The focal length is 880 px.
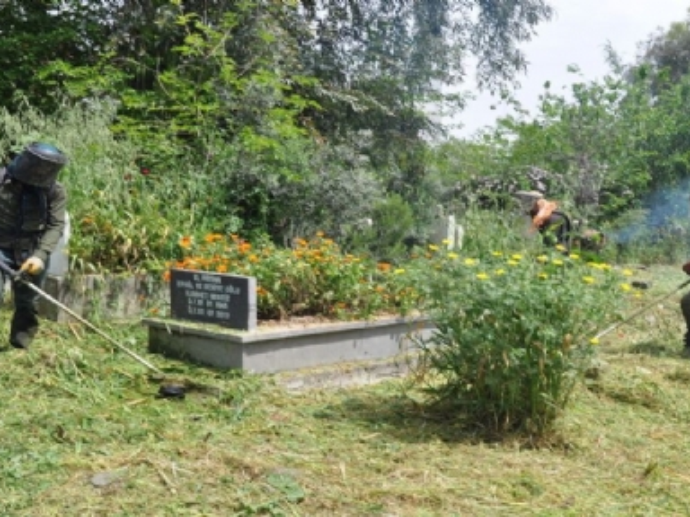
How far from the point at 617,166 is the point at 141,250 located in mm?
15130

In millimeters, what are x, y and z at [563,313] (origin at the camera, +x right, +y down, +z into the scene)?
(1220, 306, 4906)

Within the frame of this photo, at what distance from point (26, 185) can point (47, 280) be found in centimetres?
138

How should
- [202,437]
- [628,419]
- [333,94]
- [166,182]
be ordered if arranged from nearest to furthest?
[202,437] < [628,419] < [166,182] < [333,94]

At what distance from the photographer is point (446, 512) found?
13.1 feet

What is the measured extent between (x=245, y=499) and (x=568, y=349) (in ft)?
6.70

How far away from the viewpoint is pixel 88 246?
26.2 ft

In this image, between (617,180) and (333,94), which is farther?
(617,180)

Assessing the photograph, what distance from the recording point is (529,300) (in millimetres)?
4841

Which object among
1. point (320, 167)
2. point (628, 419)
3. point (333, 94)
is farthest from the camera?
point (333, 94)

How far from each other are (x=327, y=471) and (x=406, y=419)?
1.19 m

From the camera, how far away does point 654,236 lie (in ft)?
67.2

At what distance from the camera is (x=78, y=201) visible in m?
8.42

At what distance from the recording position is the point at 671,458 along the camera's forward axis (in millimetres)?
5016

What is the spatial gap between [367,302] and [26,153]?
295 cm

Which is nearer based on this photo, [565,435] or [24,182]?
[565,435]

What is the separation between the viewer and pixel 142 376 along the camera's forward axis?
20.4 feet

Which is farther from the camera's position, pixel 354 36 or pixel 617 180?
pixel 617 180

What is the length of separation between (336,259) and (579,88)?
15364 millimetres

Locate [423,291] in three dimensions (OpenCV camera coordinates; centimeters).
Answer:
(47, 20, 528)

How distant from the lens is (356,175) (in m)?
11.5

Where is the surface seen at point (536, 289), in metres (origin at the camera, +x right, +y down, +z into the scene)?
(1.07, 0.18, 4.90)

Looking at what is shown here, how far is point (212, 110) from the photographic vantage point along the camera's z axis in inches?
464
